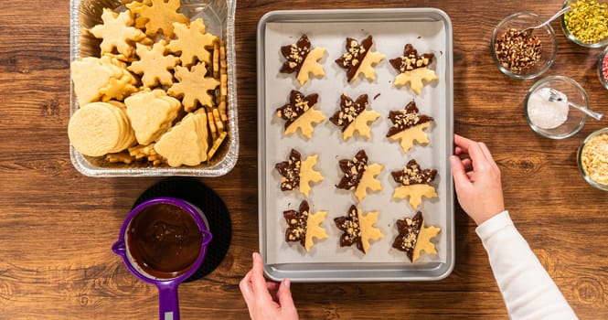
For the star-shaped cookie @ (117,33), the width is 70 mm.
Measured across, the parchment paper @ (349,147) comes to 311 mm.
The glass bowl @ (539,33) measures 112 mm across.
